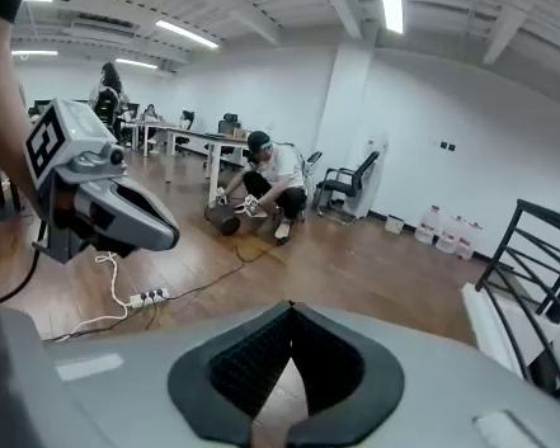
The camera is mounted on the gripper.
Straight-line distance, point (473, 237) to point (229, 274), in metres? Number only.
3.02
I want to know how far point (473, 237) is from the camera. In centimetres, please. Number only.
190
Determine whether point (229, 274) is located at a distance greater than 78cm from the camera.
Yes
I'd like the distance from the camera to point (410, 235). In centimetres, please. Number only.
243
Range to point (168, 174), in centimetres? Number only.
251
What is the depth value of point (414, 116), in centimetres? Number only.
209
